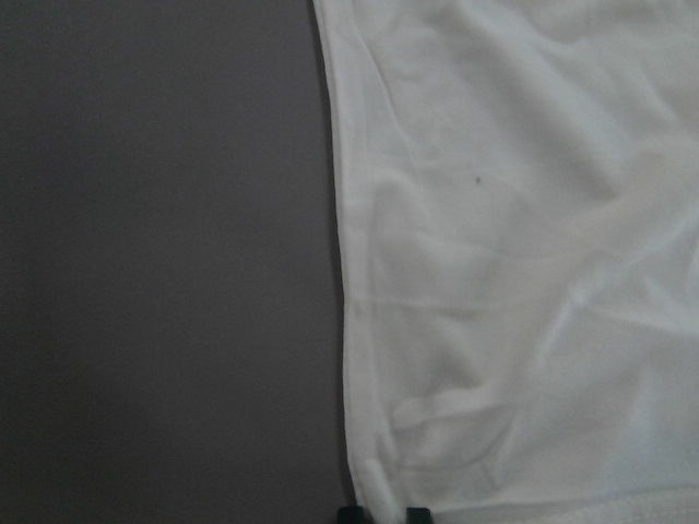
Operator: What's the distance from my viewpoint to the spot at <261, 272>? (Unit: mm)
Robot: It's 164 mm away.
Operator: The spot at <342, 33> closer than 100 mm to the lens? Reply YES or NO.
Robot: NO.
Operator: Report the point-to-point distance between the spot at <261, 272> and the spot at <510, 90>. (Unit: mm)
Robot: approx 107 mm
